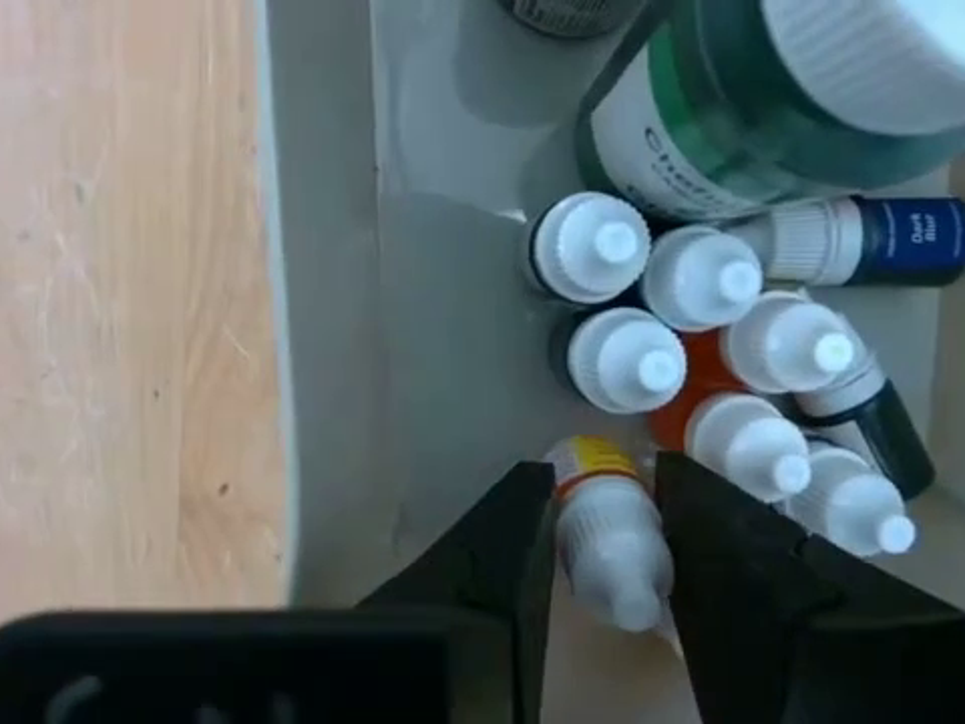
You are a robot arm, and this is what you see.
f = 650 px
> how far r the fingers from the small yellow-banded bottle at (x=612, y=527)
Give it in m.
0.021m.
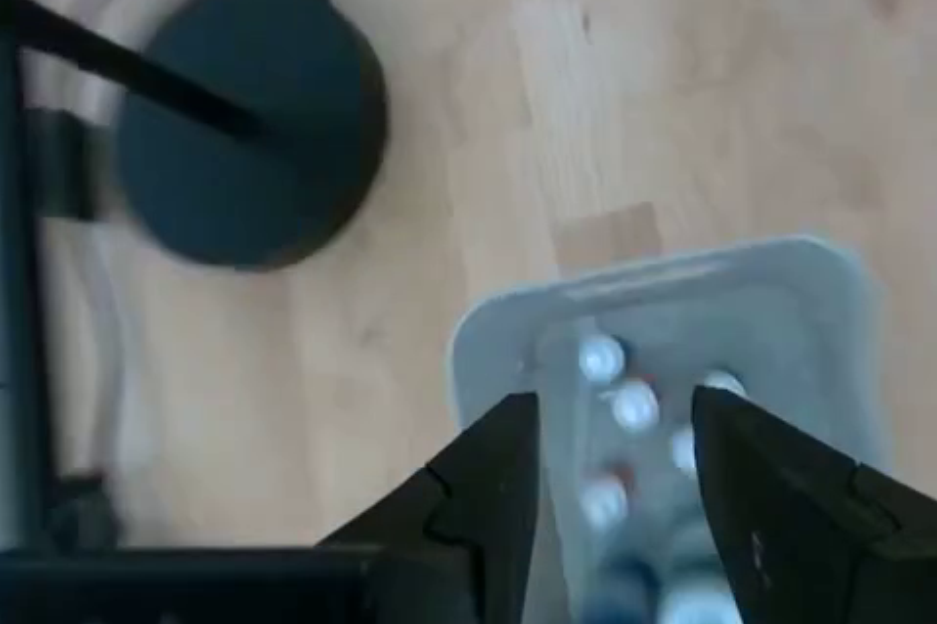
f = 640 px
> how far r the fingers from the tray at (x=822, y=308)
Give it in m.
0.178m.
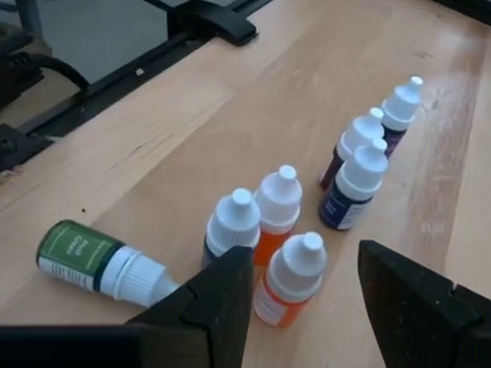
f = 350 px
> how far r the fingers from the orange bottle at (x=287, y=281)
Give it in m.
0.010m.
